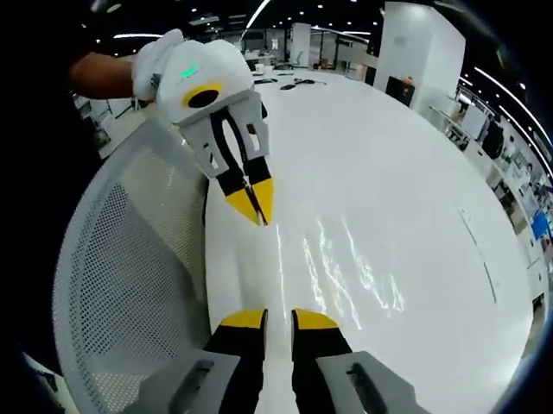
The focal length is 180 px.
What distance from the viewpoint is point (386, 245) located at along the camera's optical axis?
248 millimetres

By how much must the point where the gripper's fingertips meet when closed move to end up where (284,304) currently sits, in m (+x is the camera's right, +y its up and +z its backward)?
(-0.002, -0.042, -0.075)

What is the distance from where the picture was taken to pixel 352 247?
24.7cm

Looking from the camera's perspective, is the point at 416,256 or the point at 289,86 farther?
the point at 289,86

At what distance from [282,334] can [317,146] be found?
382mm

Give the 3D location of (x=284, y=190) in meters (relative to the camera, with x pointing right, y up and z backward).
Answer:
(0.013, 0.054, -0.306)

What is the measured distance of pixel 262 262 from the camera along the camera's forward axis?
9.16 inches

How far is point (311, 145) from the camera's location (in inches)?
15.49

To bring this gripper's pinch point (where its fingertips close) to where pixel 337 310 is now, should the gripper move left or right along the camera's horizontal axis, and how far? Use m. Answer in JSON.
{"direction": "right", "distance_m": 0.063}

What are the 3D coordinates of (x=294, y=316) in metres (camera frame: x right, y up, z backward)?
(0.010, -0.056, -0.097)

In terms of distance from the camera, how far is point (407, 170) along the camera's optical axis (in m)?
0.369

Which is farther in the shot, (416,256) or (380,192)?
(380,192)

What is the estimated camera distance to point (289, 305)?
0.201m

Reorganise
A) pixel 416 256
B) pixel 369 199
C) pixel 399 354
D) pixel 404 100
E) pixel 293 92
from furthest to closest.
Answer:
1. pixel 404 100
2. pixel 293 92
3. pixel 369 199
4. pixel 416 256
5. pixel 399 354

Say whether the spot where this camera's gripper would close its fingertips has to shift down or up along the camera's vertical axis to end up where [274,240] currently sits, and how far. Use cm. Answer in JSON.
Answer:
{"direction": "up", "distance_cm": 3.1}

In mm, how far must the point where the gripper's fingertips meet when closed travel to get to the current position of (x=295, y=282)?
93

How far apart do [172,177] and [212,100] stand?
0.685 ft

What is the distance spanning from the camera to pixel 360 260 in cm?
23.5

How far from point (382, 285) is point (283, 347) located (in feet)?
0.507

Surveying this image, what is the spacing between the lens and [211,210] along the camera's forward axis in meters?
0.279

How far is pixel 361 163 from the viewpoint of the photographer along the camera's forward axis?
364mm

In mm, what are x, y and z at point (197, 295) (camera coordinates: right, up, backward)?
(-105, -97, -211)

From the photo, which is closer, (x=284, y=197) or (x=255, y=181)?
(x=255, y=181)

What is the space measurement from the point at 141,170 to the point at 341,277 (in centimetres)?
32.4

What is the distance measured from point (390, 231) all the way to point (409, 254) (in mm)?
52

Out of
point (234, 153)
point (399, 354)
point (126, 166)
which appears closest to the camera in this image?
point (399, 354)

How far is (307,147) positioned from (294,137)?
5.4cm
